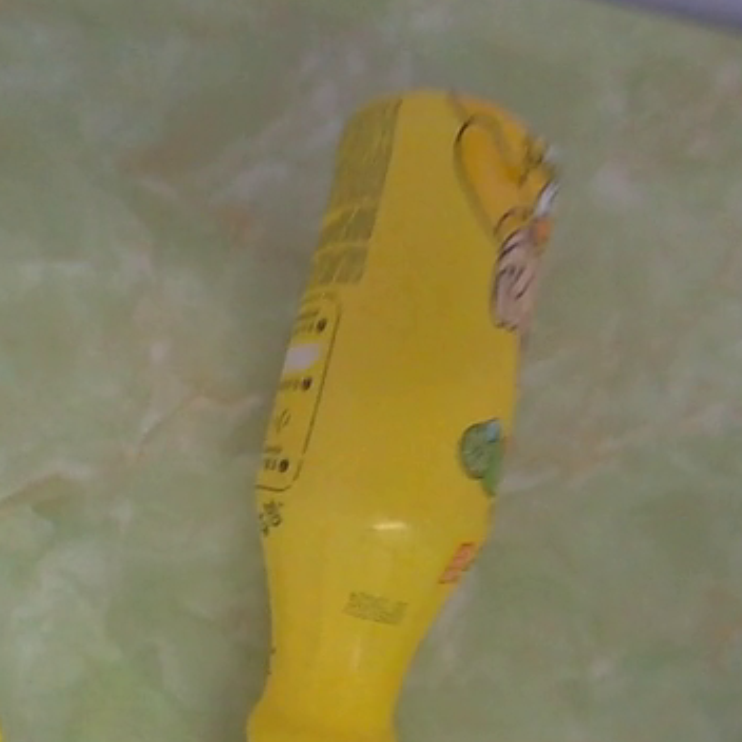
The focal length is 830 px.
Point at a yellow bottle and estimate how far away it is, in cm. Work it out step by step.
Pixel: (395, 395)
Edges: (262, 461), (487, 515)
Size in pixels = √((487 − 262)² + (515 − 461)²) = 231 px
Actual size ≈ 6.1 cm
Depth = focal length × actual size ÷ size in pixels = 830 × 6.1 ÷ 231 = 21.9 cm
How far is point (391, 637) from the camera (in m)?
0.214
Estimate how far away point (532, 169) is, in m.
0.230
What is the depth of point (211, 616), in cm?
25.0
